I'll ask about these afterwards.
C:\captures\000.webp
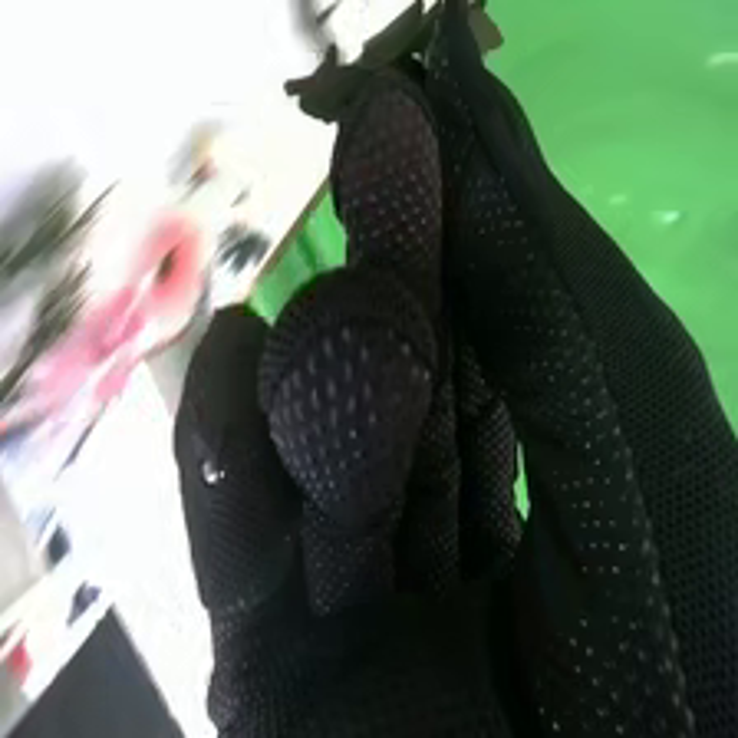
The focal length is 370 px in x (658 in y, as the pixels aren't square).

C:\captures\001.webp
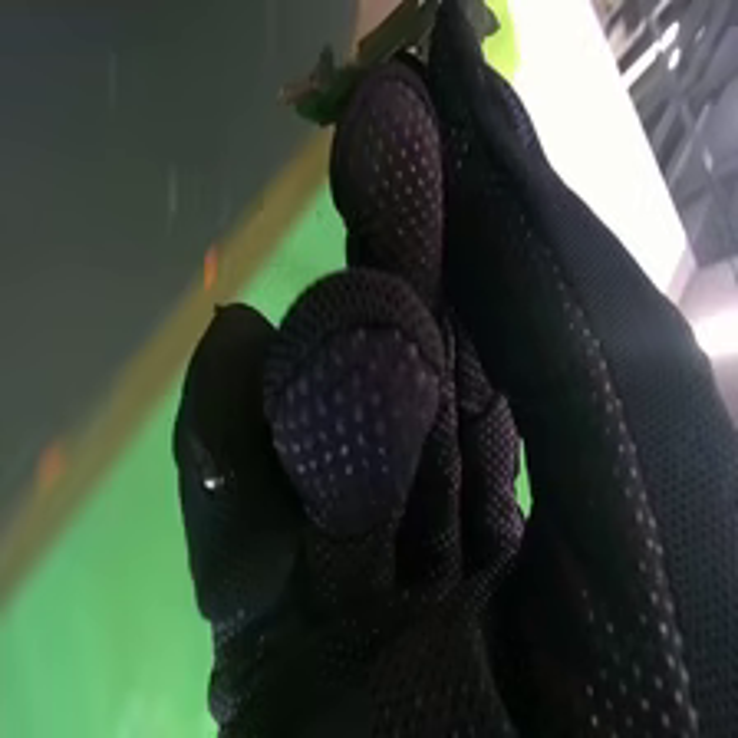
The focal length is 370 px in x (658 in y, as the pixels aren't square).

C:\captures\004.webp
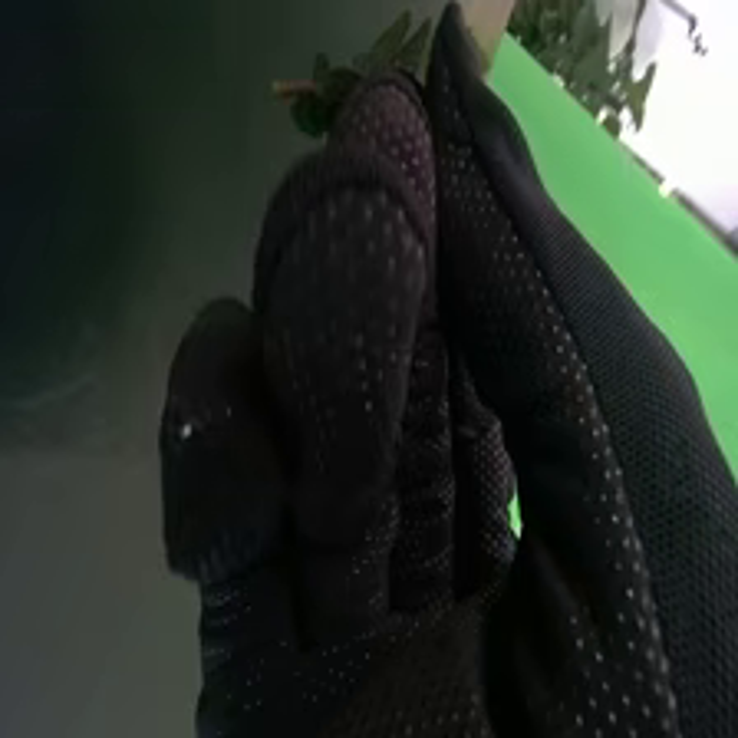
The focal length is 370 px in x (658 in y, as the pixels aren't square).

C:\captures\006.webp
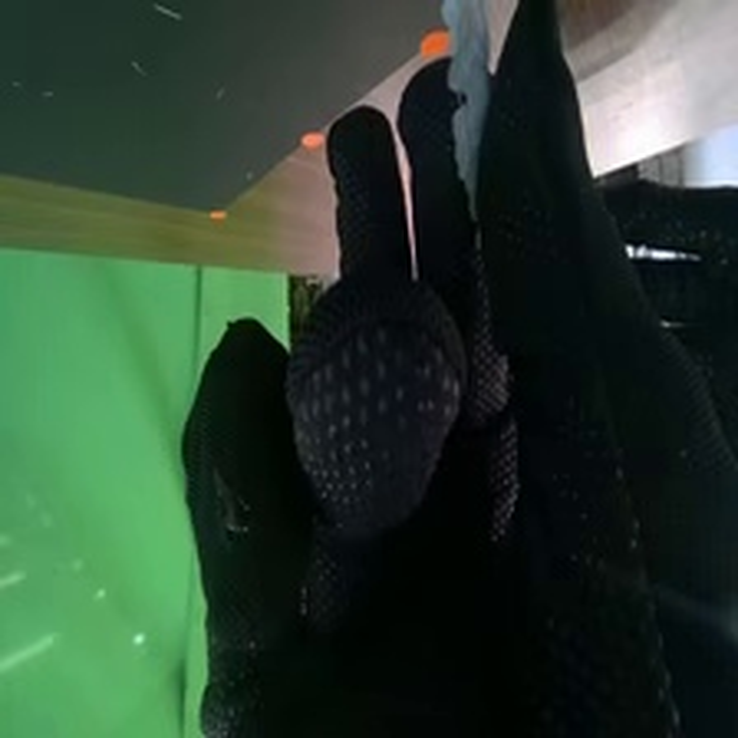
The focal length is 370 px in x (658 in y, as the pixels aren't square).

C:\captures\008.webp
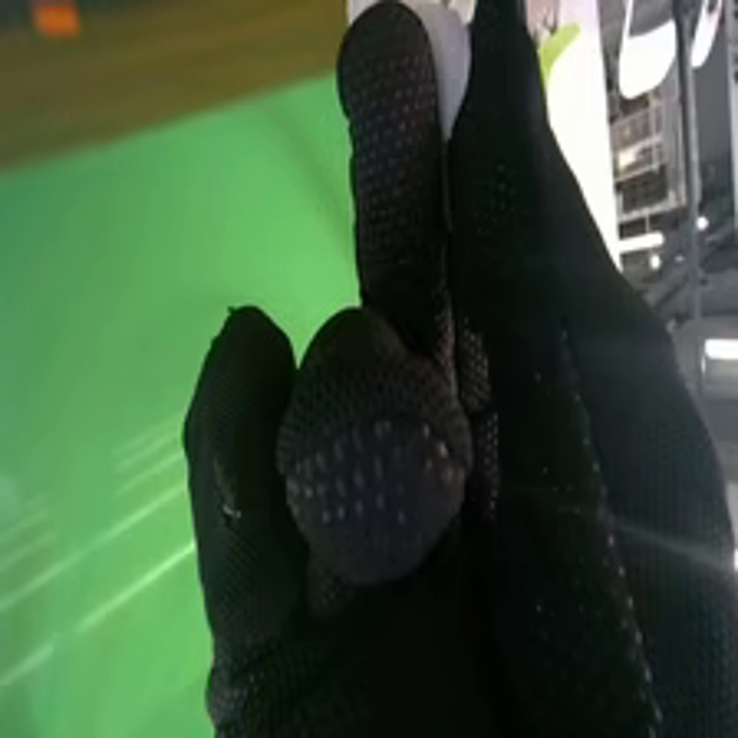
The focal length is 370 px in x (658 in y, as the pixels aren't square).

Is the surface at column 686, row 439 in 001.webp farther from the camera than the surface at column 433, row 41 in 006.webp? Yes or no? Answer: no
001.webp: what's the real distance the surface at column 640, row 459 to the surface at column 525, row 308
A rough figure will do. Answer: roughly 2 centimetres
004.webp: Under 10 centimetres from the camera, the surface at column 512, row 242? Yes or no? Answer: yes
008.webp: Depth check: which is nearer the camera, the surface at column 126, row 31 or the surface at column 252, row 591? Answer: the surface at column 252, row 591
